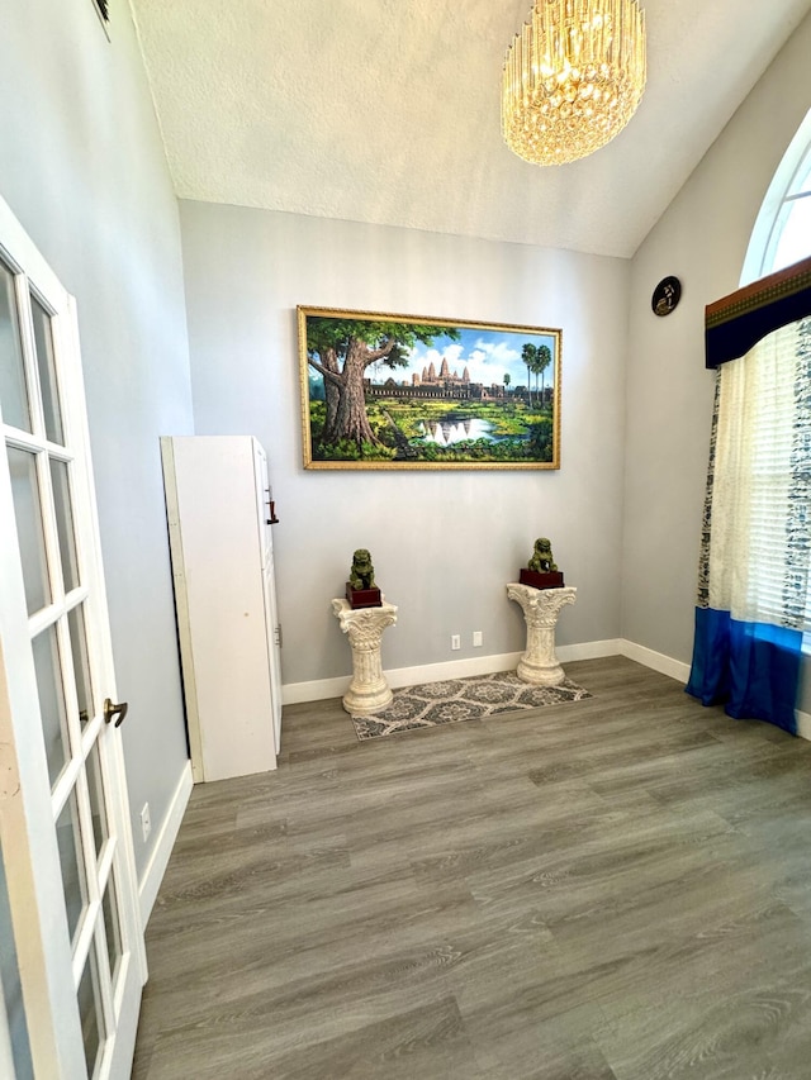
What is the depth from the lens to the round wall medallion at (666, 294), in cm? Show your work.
Edge pixels: (674, 276), (659, 317)
Actual size across the view: about 31.7 cm
Apparent size = sqrt((674 - 659)^2 + (317 - 276)^2) = 44 px
Focal length: about 420 px
Distance from the camera = focal length * actual size / apparent size = 420 * 31.7 / 44 = 302.6 cm
